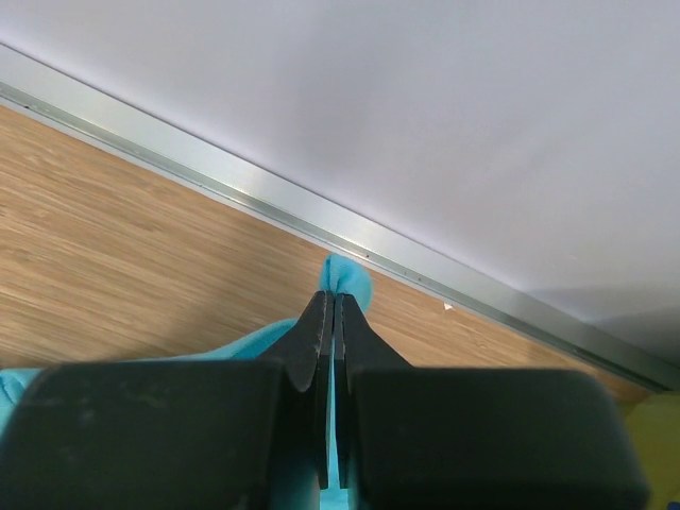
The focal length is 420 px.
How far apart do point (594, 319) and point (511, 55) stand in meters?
0.26

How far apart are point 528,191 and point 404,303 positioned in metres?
0.10

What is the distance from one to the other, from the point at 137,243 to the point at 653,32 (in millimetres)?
236

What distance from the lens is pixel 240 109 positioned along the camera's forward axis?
22.2 cm

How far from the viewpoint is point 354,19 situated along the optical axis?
0.15 meters

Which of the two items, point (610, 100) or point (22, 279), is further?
point (22, 279)

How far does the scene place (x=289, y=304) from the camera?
0.25 metres

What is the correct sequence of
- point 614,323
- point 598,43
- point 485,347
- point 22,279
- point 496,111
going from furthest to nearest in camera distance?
point 614,323 > point 485,347 > point 22,279 > point 496,111 > point 598,43

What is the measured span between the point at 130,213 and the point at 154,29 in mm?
95

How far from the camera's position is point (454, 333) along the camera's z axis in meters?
0.28

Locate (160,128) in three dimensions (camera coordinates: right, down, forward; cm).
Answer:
(-10.8, -7.6, 24.8)

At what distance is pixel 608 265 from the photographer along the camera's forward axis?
249mm

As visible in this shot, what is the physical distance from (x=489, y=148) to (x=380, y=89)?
56mm

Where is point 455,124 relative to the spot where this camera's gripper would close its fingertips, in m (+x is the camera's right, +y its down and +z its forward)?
(0.053, -0.075, 0.033)

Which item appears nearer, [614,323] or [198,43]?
[198,43]

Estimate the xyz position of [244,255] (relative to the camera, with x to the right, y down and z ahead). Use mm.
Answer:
(-57, 1, 245)

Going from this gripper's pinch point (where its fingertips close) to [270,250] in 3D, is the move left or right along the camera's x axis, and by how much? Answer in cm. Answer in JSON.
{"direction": "left", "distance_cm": 4.0}

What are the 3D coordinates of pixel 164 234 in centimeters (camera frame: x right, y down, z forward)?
(-9.9, -1.1, 23.2)

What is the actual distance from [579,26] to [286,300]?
0.19 metres

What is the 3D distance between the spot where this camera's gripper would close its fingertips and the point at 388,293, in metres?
0.12

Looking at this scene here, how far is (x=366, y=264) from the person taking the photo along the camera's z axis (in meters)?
0.28

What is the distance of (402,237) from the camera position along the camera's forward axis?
0.29m

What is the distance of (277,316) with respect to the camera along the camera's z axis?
9.59 inches

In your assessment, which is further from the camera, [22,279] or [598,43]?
[22,279]

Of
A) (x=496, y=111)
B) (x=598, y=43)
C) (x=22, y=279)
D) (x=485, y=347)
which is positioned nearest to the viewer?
(x=598, y=43)

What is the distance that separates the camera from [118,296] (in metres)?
0.22

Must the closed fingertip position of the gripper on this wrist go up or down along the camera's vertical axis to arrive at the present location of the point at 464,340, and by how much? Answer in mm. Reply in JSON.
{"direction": "down", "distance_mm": 40}
